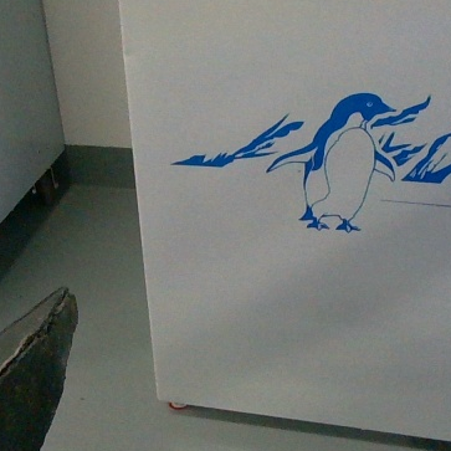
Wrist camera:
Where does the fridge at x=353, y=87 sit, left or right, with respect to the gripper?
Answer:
Right
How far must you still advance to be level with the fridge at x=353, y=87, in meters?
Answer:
0.285 m
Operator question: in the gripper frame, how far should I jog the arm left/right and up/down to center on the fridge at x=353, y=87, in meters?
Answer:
0.085 m to the right; 0.038 m down
